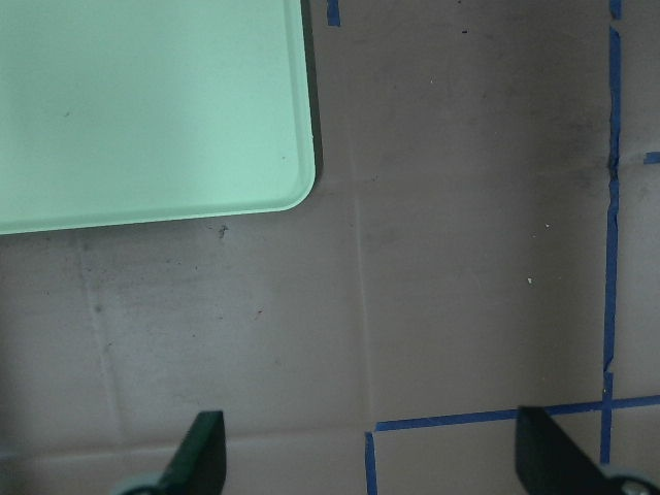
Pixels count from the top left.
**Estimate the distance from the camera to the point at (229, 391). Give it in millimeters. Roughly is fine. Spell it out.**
Four hundred sixty-five millimetres

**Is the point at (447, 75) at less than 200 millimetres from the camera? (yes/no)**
No

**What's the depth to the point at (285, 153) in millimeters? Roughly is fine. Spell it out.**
Four hundred nineteen millimetres

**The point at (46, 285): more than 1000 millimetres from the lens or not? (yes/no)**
No

